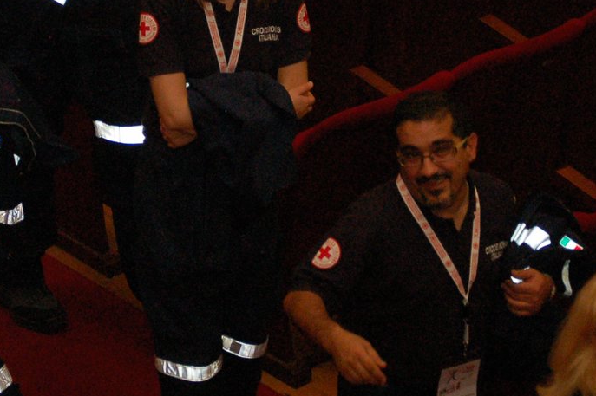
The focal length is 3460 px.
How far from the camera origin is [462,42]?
9933 mm

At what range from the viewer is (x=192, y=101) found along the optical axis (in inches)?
275

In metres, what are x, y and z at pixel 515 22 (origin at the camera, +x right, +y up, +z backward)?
(0.64, 0.52, -10.25)

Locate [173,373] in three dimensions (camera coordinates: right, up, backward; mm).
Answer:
(-266, -373, -7365)

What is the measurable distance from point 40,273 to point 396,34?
1289mm

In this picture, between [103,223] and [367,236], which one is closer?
[367,236]

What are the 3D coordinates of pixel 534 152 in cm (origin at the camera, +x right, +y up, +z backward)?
(61, 12, -887)

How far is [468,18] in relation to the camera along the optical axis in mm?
9948

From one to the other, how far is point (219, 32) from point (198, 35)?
48 mm

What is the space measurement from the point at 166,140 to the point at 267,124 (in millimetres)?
269

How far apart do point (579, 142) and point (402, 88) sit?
34.1 inches

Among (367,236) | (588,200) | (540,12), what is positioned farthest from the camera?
(540,12)

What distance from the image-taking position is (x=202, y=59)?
714cm

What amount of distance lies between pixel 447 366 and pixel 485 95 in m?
2.00

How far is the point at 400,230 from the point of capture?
21.1 feet

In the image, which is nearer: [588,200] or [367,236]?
[367,236]

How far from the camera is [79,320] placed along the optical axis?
910 cm

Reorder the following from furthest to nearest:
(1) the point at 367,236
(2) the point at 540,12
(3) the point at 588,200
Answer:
1. (2) the point at 540,12
2. (3) the point at 588,200
3. (1) the point at 367,236

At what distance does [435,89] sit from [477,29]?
9.03 ft

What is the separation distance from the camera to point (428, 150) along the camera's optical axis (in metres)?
6.35

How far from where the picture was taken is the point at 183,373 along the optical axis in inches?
289

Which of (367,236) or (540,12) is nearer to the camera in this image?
(367,236)

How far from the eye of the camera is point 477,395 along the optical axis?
6.72m
